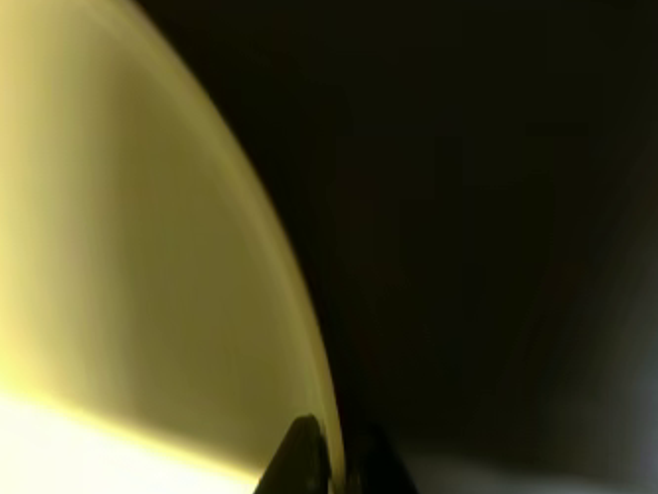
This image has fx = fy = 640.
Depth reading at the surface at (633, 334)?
about 8.7 centimeters

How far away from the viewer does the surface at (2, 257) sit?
about 11.3 centimeters

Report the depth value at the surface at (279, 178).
about 9.5 centimeters

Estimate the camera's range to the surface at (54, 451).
about 12.0 centimeters

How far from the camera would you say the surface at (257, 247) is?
about 9.9 centimeters

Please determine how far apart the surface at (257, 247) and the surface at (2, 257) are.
about 4.8 centimeters

